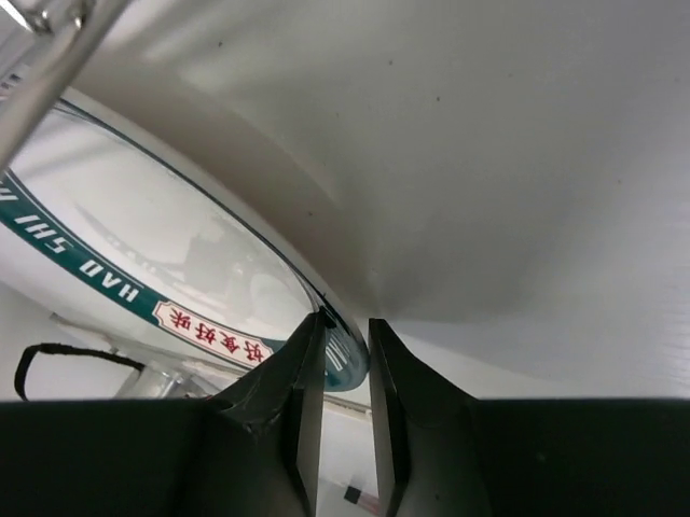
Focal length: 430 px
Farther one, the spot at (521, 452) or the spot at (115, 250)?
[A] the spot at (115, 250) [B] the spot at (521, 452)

A

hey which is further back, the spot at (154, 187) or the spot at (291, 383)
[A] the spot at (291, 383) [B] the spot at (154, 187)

B

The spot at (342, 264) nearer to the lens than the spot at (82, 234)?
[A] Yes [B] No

A

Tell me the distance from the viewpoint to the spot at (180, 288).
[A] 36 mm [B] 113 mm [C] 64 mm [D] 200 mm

D

